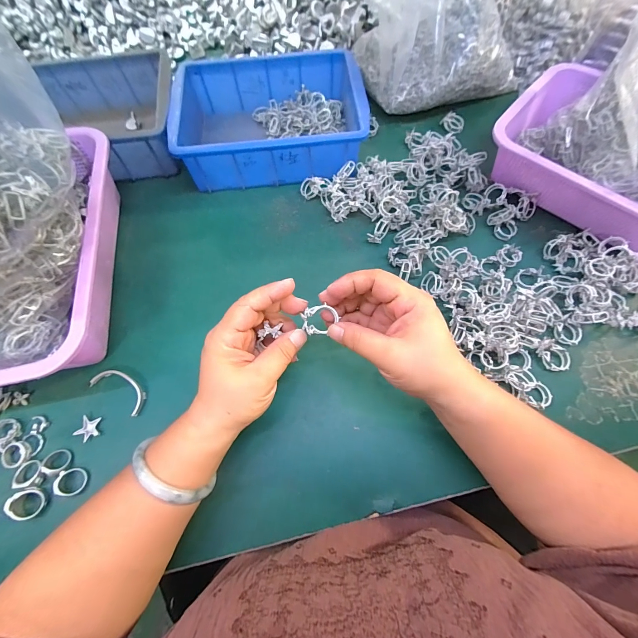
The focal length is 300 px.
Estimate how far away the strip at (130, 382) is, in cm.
31.0
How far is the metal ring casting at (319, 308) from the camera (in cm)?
24.5
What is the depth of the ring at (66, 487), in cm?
27.6
